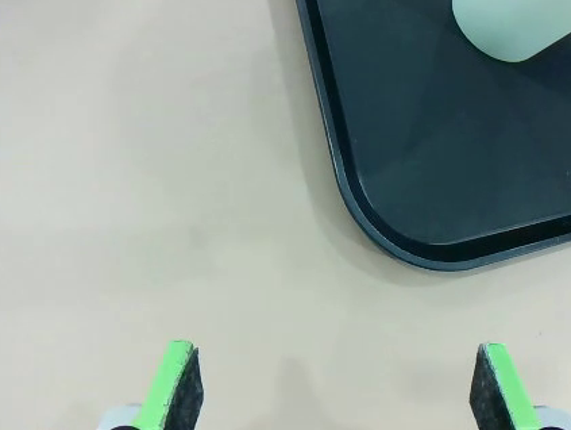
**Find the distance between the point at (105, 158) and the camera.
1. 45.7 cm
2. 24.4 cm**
2

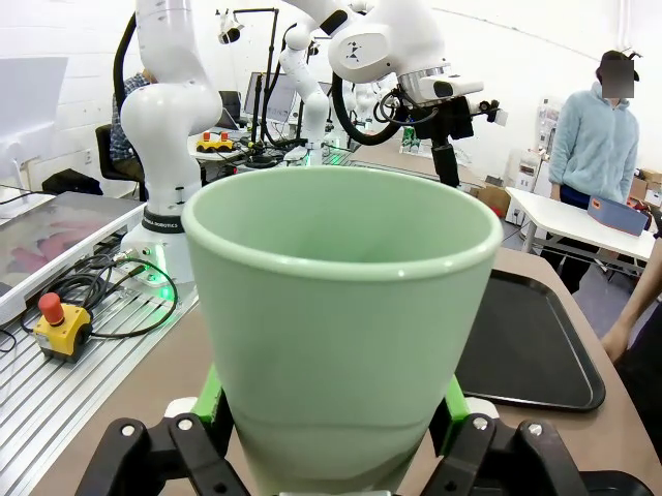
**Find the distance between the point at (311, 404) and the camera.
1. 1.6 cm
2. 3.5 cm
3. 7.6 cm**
3

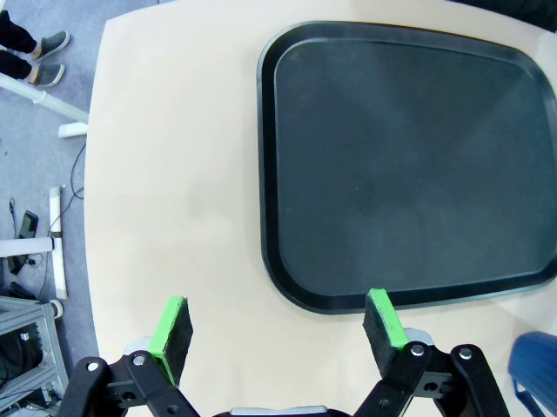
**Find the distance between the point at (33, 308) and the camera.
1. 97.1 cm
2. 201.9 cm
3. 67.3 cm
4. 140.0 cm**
1

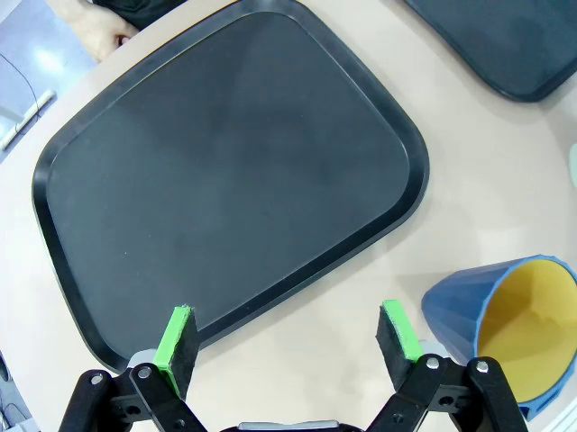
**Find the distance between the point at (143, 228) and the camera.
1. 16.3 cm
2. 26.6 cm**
2

